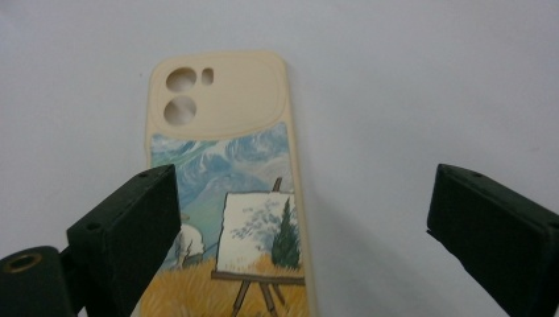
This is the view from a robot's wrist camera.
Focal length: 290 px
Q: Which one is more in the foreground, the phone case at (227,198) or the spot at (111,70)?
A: The phone case at (227,198)
